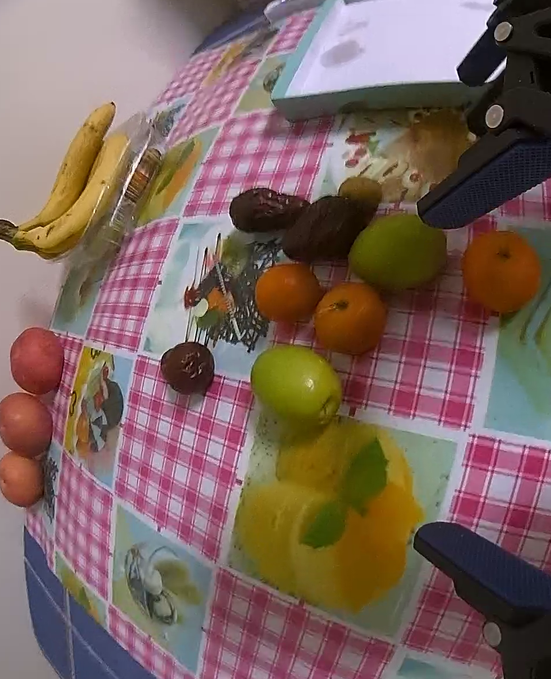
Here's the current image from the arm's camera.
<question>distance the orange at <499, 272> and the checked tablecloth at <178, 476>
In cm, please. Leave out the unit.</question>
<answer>22.8</answer>
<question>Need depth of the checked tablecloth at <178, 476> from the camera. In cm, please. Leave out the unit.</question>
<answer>22.6</answer>
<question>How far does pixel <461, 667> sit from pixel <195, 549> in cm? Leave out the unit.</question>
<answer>18.2</answer>
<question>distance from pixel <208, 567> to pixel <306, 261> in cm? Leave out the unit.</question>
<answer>20.4</answer>
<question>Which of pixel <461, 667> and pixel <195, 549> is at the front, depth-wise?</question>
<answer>pixel <461, 667></answer>
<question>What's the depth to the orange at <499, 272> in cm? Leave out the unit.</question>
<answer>12.6</answer>
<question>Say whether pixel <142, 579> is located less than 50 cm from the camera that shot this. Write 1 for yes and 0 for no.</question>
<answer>1</answer>
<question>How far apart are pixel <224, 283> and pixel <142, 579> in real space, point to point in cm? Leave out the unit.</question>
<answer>24.2</answer>
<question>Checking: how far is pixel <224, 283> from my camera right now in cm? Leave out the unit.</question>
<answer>24.8</answer>
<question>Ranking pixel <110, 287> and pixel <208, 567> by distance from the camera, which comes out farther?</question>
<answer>pixel <110, 287></answer>
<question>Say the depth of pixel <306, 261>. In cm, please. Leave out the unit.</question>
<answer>20.1</answer>
